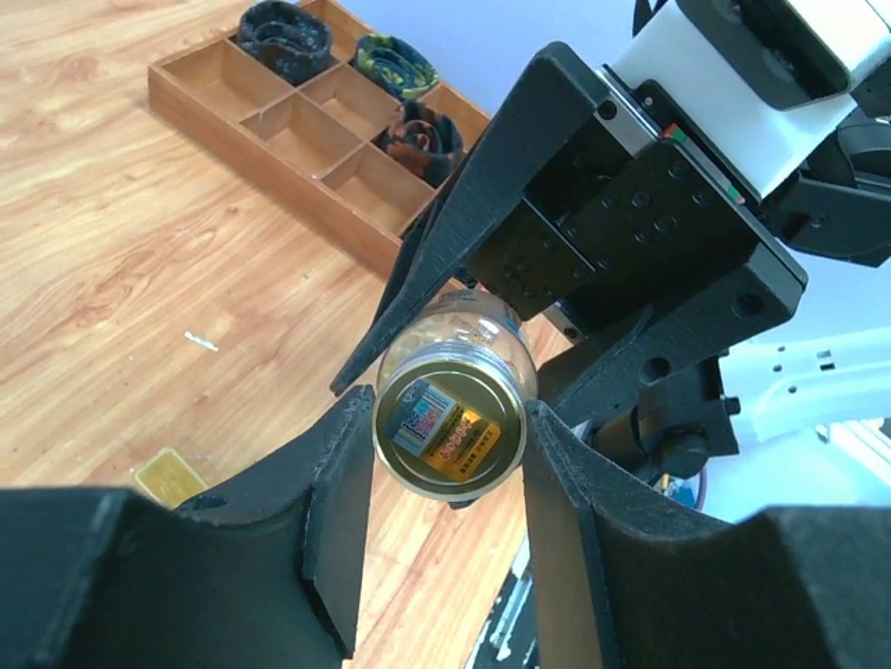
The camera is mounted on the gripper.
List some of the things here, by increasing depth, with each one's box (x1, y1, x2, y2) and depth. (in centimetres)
- rolled patterned fabric: [235, 1, 333, 85]; 53.8 cm
- rolled patterned fabric: [376, 100, 464, 188]; 54.5 cm
- wooden compartment tray: [149, 0, 489, 277]; 54.5 cm
- rolled patterned fabric: [352, 33, 439, 102]; 60.4 cm

